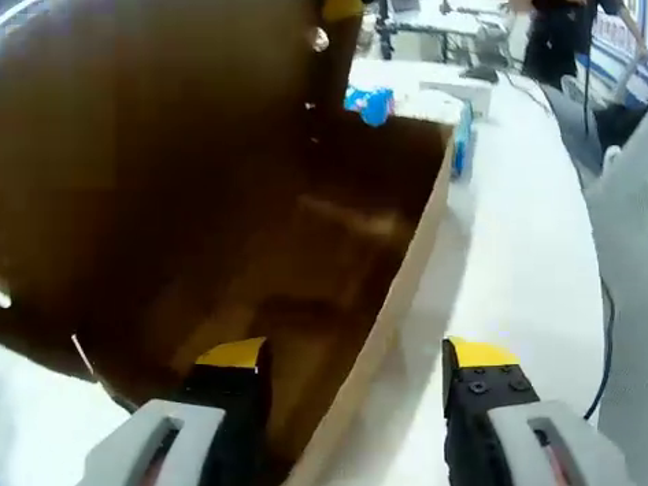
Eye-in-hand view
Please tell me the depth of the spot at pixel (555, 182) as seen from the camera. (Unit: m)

roughly 0.267 m

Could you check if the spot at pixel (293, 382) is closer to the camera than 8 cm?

no

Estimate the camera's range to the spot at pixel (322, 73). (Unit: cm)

roughly 24.0 cm

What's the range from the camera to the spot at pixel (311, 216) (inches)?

roughly 11.5 in

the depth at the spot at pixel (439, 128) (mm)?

roughly 218 mm

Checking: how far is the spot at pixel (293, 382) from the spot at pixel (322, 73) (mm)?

roughly 264 mm

